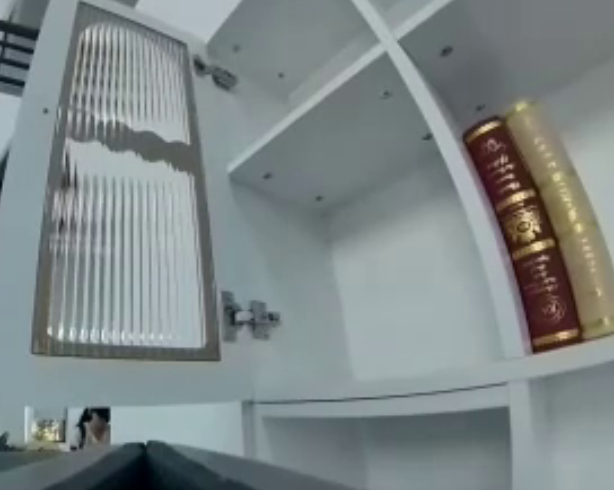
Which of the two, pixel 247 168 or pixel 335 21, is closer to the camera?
pixel 247 168

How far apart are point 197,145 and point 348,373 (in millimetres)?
422

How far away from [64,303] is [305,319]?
1.130ft

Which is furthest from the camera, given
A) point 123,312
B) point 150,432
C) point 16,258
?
point 150,432

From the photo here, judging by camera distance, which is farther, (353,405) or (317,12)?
(317,12)

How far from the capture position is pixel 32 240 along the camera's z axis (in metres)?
0.24

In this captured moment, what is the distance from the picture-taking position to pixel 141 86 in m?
0.44

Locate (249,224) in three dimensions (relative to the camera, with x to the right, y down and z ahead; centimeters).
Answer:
(-7.9, -2.9, 48.9)

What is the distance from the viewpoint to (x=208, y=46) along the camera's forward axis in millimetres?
612

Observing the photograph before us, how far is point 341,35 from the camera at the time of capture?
26.43 inches

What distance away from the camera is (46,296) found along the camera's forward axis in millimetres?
238

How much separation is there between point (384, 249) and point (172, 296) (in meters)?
0.36

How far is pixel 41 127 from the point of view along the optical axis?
293 mm

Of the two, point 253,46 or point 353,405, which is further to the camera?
point 253,46

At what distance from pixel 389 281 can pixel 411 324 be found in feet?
0.24

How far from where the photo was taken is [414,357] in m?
0.52

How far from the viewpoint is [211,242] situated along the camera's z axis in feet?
1.37

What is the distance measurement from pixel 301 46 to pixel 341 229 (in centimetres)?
36.8

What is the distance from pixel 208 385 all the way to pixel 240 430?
8.6 cm

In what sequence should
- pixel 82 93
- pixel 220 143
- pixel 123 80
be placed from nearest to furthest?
pixel 82 93, pixel 123 80, pixel 220 143

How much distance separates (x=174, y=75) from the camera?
50.6 centimetres

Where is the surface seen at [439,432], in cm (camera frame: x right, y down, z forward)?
(19.7, 24.2, 46.2)

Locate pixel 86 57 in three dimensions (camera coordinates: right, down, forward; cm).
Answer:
(-27.8, -27.9, 38.3)
